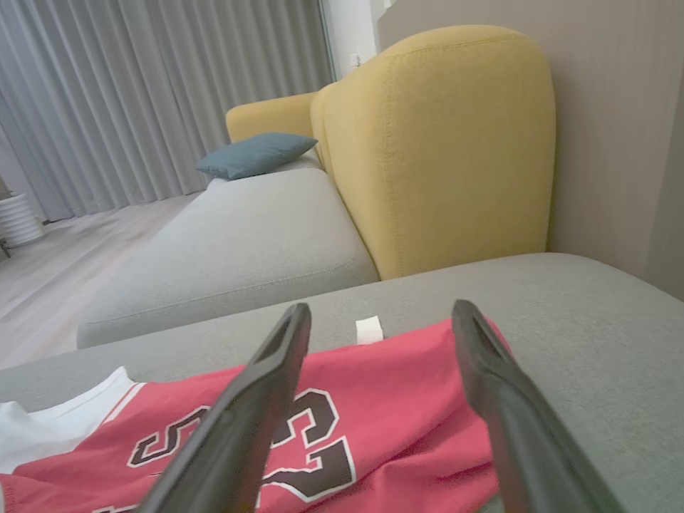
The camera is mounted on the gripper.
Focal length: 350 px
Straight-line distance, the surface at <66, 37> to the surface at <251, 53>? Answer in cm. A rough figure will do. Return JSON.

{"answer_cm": 149}

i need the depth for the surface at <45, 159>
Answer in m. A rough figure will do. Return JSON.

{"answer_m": 3.47}

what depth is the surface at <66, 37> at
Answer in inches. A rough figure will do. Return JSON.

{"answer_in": 124}

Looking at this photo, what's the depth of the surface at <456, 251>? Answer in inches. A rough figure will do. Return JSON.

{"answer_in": 23}

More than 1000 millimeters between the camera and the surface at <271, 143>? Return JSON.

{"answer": true}

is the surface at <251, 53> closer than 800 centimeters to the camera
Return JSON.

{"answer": true}

